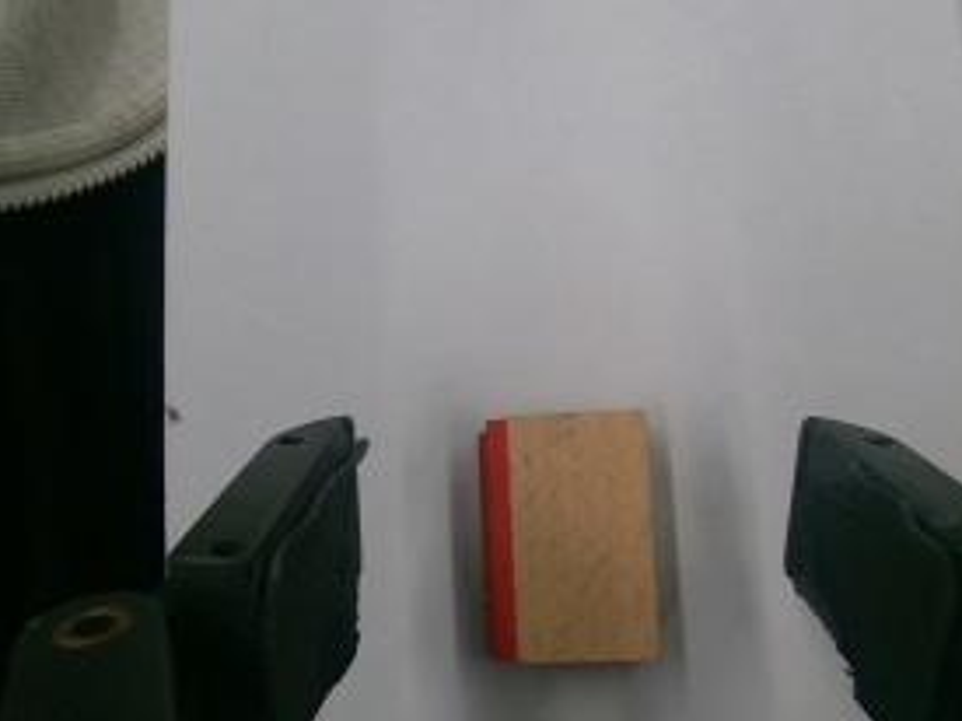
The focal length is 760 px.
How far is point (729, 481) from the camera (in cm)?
12.2
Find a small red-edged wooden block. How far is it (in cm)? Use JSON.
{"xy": [571, 537], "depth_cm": 10.8}
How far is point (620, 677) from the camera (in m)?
0.12
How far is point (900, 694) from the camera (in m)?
0.07
